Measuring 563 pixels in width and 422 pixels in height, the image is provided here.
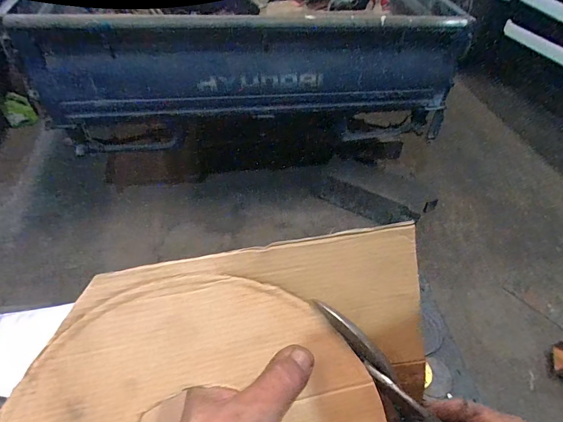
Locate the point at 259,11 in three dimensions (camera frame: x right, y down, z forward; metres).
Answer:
(-0.082, -0.769, 1.394)

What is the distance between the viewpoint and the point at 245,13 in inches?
54.66

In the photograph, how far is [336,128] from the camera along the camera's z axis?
73.01 inches

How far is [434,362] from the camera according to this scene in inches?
28.51

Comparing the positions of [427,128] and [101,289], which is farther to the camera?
[427,128]

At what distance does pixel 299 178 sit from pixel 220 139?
1.578ft

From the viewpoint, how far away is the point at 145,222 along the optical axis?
77.92 inches

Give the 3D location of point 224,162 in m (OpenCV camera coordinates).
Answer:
(-0.306, -0.269, 1.986)

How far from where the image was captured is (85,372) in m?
0.24

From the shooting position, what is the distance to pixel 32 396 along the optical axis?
0.23 metres

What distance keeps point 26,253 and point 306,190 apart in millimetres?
1485

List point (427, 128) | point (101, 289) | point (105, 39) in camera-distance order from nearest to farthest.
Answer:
point (101, 289)
point (105, 39)
point (427, 128)

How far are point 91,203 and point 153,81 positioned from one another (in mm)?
904

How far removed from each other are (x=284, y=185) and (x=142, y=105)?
819 mm

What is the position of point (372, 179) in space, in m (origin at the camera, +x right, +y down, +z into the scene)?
(0.532, -0.183, 2.036)

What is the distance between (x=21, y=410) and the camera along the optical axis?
0.762 ft

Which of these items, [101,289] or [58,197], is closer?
[101,289]

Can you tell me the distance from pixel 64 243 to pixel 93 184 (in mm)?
355

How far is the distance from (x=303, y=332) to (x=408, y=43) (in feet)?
5.11

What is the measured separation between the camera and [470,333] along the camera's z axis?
1.57m

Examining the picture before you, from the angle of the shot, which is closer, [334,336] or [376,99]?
[334,336]

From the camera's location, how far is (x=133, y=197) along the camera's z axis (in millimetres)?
2032

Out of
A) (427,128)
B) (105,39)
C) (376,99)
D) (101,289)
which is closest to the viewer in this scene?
(101,289)
